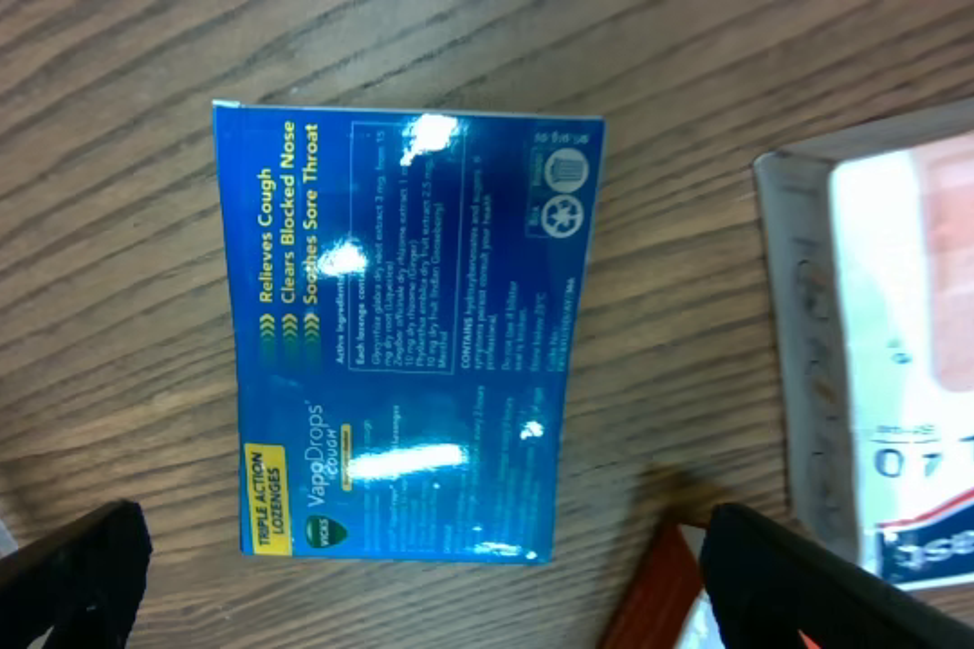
aligned with the blue box seen at (408, 215) within 2 cm?
=> no
Depth estimate for the blue box seen at (408, 215), please. [centimeters] Number only.
=> 12.5
